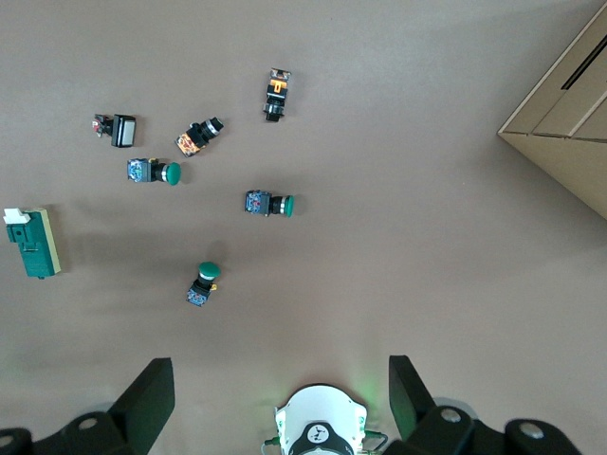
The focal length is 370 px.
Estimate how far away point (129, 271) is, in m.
0.683
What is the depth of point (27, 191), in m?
0.642
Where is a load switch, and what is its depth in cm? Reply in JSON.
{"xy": [33, 243], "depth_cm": 62.9}
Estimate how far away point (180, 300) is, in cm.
69.9
